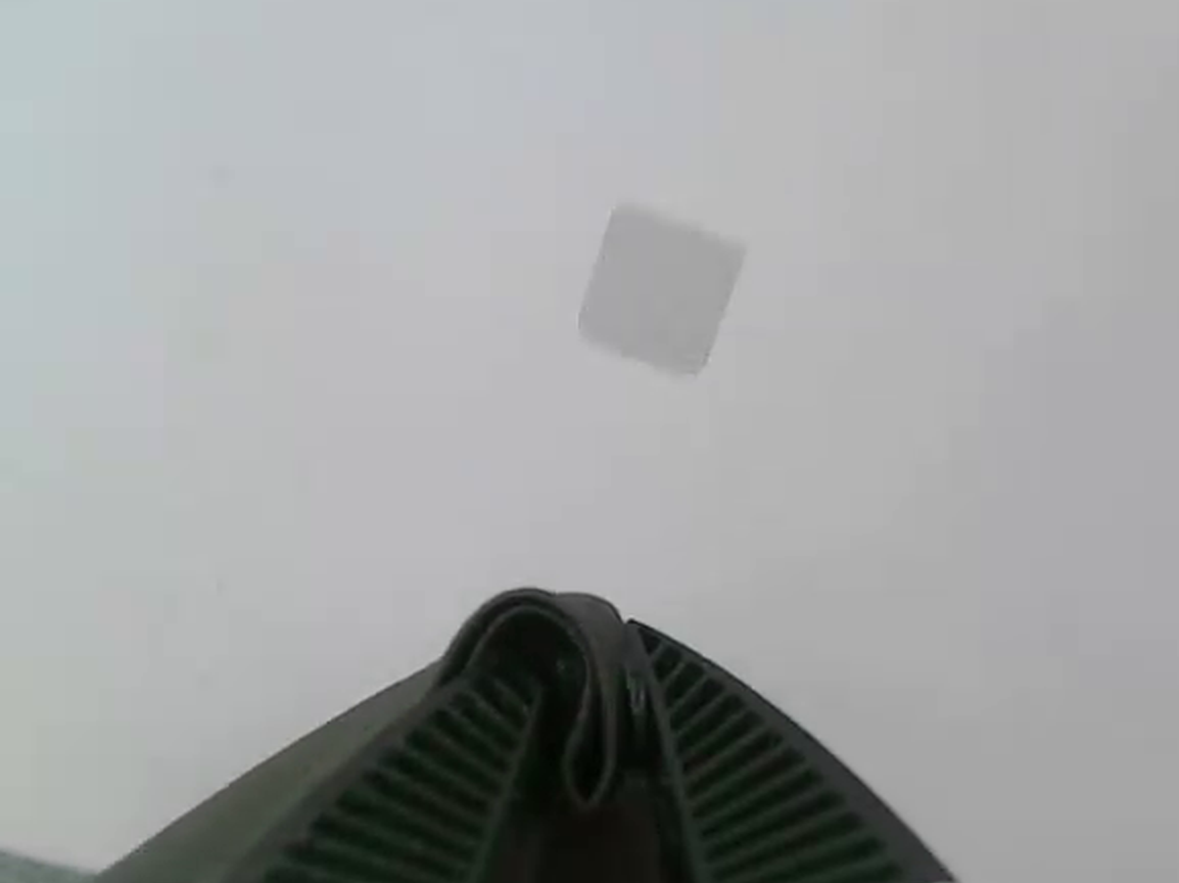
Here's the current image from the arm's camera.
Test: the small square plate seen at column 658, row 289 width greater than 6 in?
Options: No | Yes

No

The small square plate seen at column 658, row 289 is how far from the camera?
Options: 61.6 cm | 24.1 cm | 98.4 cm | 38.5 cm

38.5 cm

